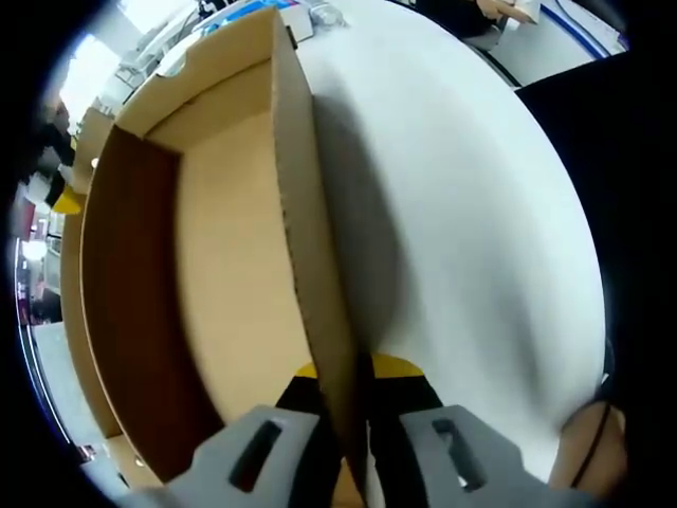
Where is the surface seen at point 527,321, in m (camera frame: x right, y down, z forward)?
(0.120, 0.044, 0.113)

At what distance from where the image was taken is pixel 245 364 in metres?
0.13

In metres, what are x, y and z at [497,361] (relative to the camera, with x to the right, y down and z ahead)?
(0.097, 0.070, 0.114)

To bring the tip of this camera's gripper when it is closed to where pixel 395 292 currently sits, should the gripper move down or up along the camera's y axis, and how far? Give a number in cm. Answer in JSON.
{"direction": "up", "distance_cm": 3.0}

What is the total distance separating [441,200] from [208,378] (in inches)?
8.77

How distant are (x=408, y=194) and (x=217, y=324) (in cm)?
16.0

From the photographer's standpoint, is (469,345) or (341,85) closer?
(469,345)

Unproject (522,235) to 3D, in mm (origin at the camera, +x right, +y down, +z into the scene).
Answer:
(114, -14, 118)

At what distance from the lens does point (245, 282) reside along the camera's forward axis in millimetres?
135

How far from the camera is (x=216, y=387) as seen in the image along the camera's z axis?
0.449 ft

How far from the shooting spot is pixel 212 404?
13.6cm

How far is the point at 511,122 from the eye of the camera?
0.407ft

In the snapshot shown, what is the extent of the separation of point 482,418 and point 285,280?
17.4cm

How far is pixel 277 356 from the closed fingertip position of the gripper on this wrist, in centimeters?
4.9

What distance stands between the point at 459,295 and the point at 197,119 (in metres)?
0.23

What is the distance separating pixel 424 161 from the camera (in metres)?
0.13

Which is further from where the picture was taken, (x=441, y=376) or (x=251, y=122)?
(x=251, y=122)

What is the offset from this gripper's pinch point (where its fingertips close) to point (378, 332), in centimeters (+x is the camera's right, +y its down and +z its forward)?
(1.8, -0.6, 0.0)

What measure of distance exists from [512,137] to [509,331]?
0.479 ft

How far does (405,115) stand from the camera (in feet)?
0.44

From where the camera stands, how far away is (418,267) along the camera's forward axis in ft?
0.41

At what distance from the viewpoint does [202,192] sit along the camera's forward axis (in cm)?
14.4

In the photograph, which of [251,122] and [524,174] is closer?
[524,174]

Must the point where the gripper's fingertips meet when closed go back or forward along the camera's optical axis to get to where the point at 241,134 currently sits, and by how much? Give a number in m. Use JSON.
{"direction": "forward", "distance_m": 0.023}

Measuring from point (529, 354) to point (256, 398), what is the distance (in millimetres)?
205
